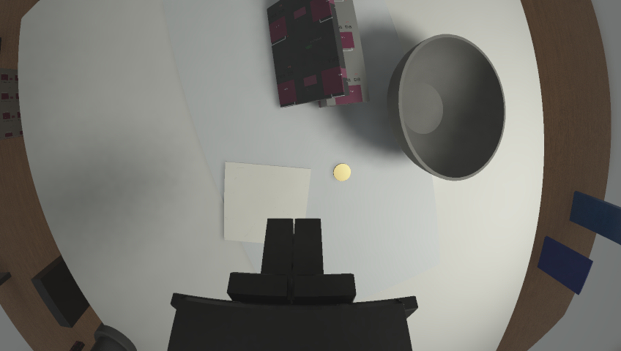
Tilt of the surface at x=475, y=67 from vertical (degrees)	11
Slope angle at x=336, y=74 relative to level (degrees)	51
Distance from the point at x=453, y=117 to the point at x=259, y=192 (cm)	23.9
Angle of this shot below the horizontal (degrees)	75
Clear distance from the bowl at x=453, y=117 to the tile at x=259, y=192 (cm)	9.1
